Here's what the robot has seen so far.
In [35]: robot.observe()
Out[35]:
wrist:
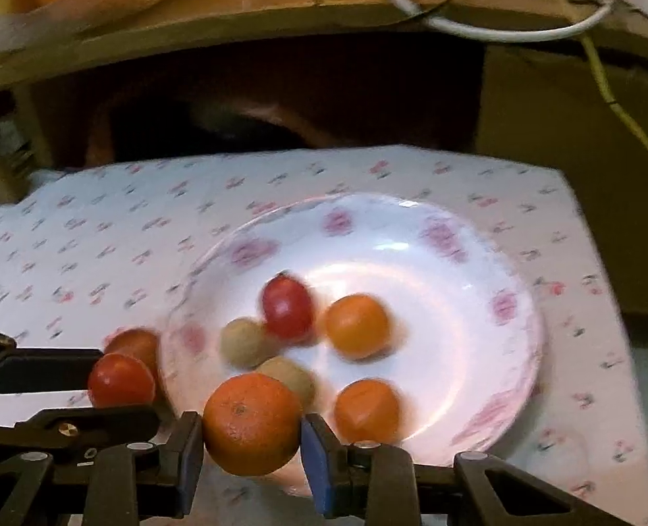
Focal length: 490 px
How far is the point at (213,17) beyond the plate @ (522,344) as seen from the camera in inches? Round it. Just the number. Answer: 4
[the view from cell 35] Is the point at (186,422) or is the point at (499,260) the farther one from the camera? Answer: point at (499,260)
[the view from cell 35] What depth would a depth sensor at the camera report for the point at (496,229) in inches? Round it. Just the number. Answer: 12
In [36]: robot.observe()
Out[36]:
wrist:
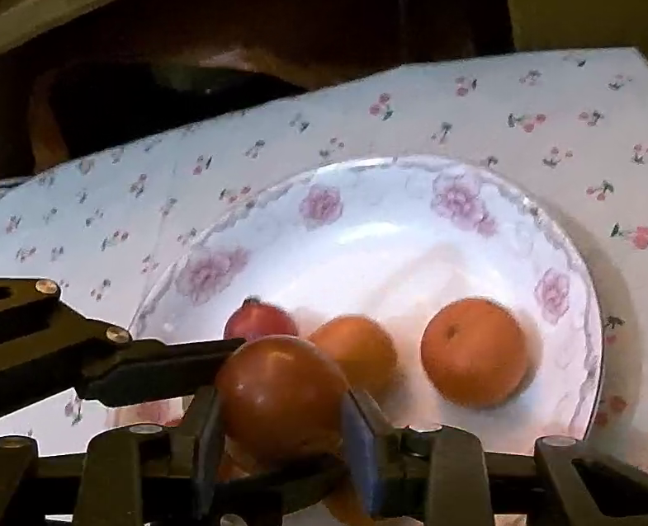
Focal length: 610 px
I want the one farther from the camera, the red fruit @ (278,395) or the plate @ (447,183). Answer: plate
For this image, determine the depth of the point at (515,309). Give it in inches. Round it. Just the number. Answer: 8
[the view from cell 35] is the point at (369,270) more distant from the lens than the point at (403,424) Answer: Yep.
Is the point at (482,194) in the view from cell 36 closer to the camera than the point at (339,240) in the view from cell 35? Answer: Yep.
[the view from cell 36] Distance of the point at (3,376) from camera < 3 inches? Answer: Nope.
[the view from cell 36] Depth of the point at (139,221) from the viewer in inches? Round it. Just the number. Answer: 14
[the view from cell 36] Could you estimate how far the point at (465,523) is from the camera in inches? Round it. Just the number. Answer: 3
